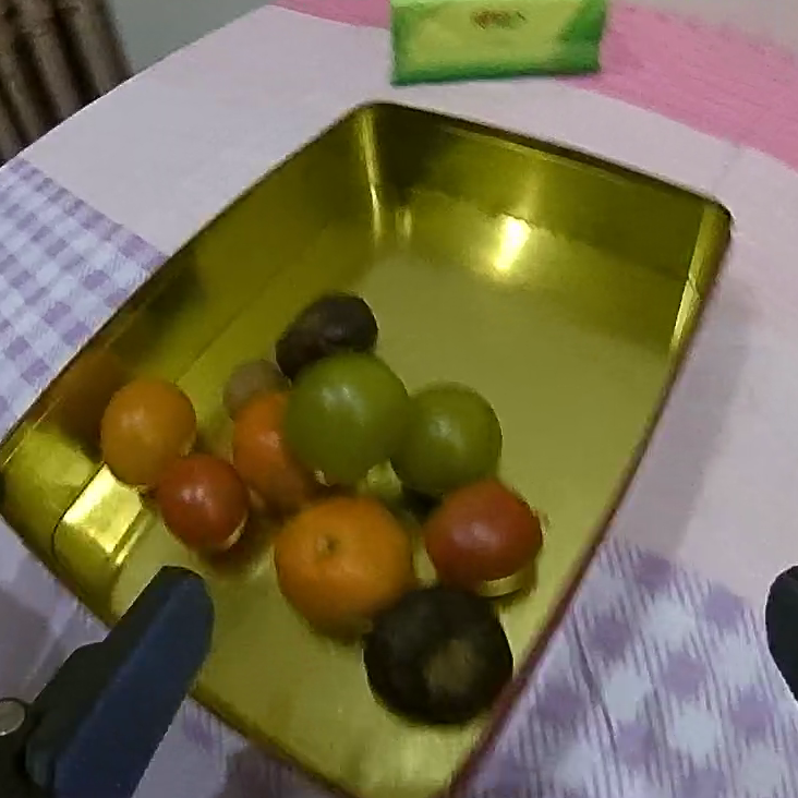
1. In this gripper camera view, is one of the fruits too wide to fit between fingers that open to 20 millimetres?
Yes.
2. In image coordinates, is the fruits located right or left of the gold tray at [551, 204]?
left
3. For the fruits to reach the gold tray at [551, 204], which vertical direction in the image does it need to move?
up
4. The fruits doesn't move, so does the gold tray at [551, 204] have to travel farther from the camera or closer to the camera to get to it?
closer
